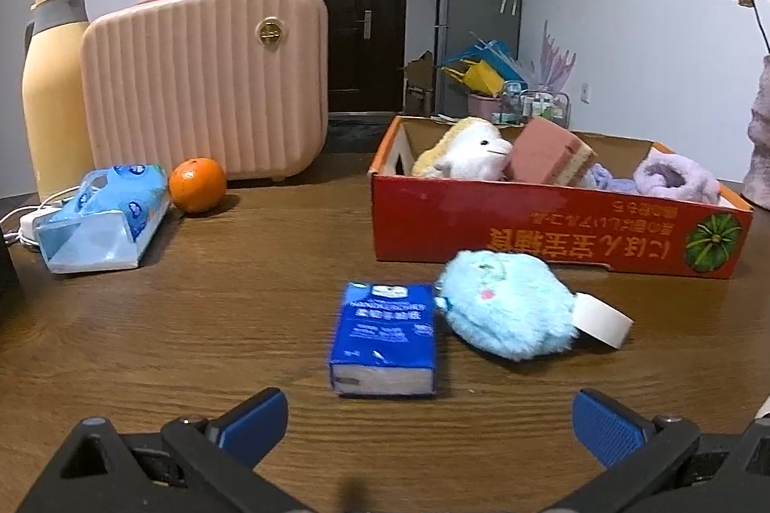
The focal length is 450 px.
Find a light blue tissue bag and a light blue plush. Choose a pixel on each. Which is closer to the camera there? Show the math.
Light blue tissue bag: at (136, 193), depth ≈ 33.6 cm
Light blue plush: at (503, 313), depth ≈ 24.0 cm
Comparison: 24.0 < 33.6
Answer: light blue plush
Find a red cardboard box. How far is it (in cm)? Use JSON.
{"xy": [554, 241], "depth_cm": 33.4}
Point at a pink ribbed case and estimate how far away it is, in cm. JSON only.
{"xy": [207, 79], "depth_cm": 40.9}
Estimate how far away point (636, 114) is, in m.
1.36
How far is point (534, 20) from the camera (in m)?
2.35
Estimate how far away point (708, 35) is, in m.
0.91
